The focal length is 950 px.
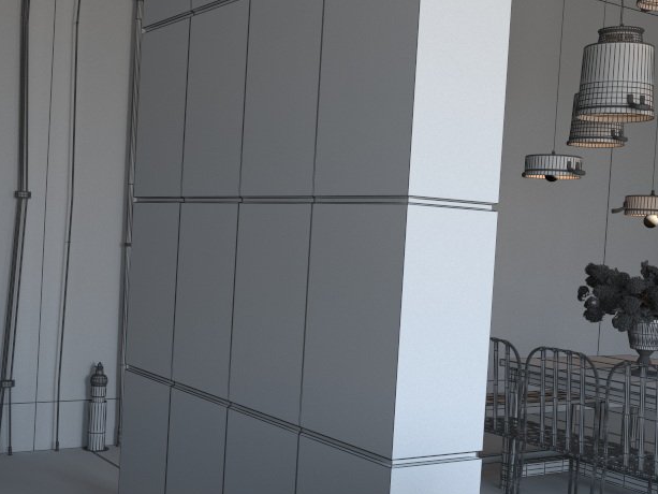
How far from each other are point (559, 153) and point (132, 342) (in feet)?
17.4

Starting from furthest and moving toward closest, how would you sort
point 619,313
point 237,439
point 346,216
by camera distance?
point 619,313 > point 237,439 > point 346,216

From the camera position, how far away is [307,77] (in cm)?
343

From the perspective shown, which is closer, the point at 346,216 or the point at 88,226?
the point at 346,216

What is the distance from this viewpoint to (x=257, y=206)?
144 inches

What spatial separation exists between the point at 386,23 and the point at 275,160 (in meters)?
0.74

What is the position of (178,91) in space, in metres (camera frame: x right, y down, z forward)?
(-0.67, -0.70, 4.25)

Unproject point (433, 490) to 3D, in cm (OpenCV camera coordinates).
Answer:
(33, 78, 307)

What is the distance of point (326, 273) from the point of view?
328 centimetres

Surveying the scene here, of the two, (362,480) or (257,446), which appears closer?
(362,480)

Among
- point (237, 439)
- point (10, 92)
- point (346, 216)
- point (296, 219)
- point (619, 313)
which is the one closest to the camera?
point (346, 216)

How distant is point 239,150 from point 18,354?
2.84 metres

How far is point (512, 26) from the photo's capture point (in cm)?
831

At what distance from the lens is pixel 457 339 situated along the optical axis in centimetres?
311

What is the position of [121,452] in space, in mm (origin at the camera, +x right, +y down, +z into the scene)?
(-1018, 1011, 4601)

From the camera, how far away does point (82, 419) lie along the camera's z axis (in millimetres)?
6153

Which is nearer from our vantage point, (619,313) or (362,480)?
(362,480)

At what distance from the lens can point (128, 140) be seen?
20.6 ft

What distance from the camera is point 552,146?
28.4 feet

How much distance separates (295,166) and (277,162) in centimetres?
12

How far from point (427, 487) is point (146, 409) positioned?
69.7 inches

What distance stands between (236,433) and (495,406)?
201cm

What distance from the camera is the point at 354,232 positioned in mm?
3165
